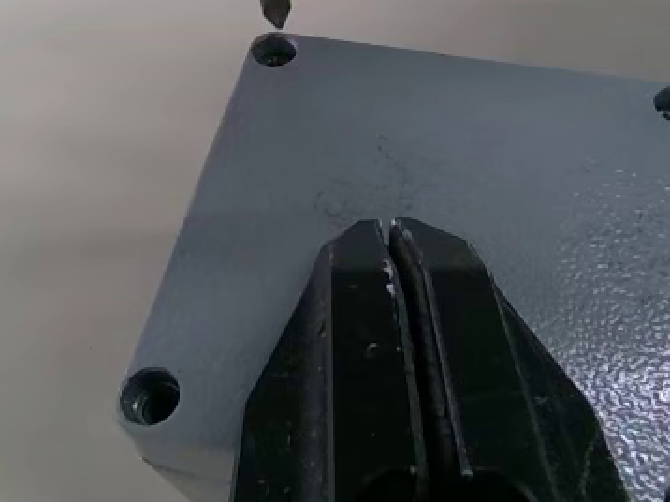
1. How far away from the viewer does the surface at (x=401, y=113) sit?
4.6 in
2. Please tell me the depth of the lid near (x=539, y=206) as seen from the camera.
4.2 in
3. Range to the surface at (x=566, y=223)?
4.2 in
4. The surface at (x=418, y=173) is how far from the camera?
4.4 in
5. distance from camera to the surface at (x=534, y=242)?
4.1 in
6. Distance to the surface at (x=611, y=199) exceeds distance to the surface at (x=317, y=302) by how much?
0.9 in
